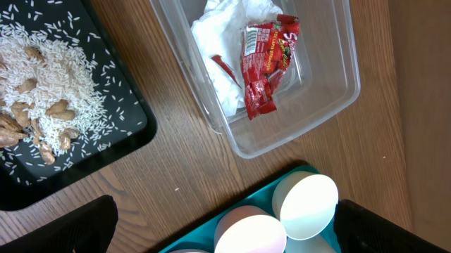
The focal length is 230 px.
What is the depth value of the red snack wrapper at (270, 38)?
1) 490 mm
2) 83 mm
3) 150 mm
4) 271 mm
4) 271 mm
Quick sanity check: is the black tray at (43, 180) closer than 400 mm to the end effector tips?
1) Yes
2) No
1) Yes
Are the gripper and the red snack wrapper at (270, 38) aligned to within 31 mm?
1) No
2) Yes
1) No
